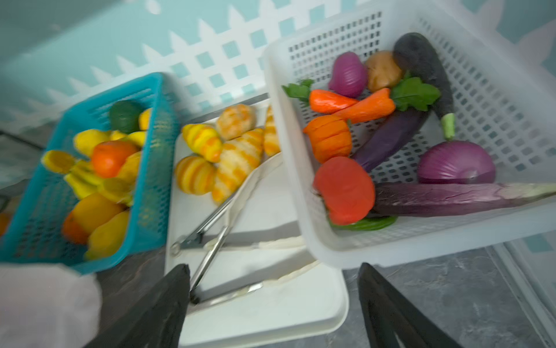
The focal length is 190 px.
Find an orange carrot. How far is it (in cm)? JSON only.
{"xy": [377, 105], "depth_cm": 29.2}
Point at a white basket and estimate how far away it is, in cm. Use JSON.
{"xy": [371, 25], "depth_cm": 34.2}
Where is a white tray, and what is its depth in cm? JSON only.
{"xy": [302, 308], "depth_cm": 25.7}
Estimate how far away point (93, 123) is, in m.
0.47
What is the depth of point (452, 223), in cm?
18.9
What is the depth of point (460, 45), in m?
0.25
